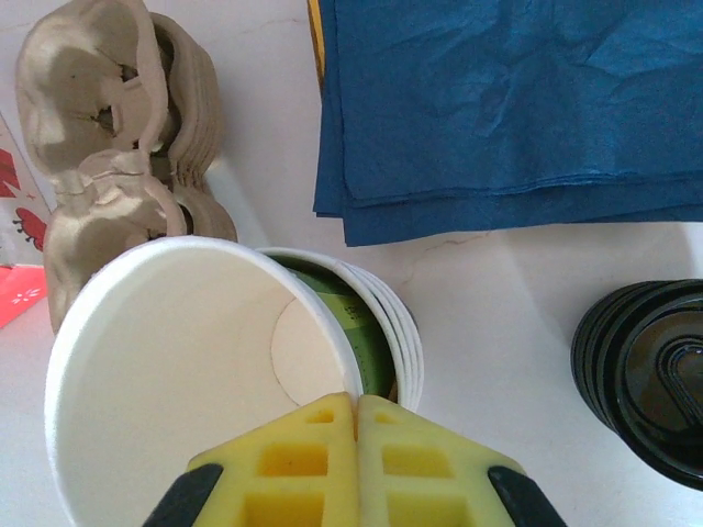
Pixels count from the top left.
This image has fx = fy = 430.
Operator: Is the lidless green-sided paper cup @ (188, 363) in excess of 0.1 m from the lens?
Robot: yes
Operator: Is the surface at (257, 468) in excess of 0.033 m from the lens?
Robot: yes
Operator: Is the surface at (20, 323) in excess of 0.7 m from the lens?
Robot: no
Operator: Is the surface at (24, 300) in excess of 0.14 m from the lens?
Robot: yes
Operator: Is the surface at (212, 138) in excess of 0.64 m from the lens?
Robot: no
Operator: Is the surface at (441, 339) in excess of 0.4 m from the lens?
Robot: no
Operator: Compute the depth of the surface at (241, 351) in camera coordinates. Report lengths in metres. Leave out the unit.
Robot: 0.170
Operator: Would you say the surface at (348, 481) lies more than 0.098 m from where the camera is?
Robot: no
